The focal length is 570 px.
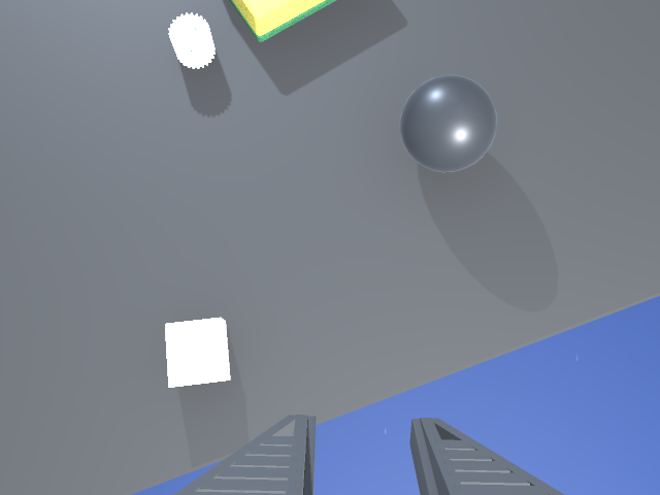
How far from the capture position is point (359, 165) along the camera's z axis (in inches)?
14.31

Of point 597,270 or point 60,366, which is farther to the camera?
point 597,270

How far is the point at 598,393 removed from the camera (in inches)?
42.31

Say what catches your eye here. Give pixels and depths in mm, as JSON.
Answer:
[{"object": "gear", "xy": [192, 40], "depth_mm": 351}, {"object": "block", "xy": [197, 352], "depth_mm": 310}, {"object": "ball", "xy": [448, 123], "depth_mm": 314}]

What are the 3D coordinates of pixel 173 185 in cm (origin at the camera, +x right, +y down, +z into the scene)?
(-9.7, -3.9, 35.5)

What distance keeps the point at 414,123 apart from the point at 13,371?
268mm

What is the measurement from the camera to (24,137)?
14.04 inches

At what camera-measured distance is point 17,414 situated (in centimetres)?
32.2

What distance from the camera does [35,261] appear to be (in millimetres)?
340

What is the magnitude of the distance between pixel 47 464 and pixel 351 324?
18.6cm

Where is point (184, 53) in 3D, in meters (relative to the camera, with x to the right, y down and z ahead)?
(-0.090, -0.121, 0.355)

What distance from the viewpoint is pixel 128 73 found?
1.212 feet

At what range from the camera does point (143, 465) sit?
31.9cm

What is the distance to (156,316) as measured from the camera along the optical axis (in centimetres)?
33.7

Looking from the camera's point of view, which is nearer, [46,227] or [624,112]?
[46,227]

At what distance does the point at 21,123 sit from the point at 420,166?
0.252 metres

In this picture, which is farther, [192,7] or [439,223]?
[192,7]

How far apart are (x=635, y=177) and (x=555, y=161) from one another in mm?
53
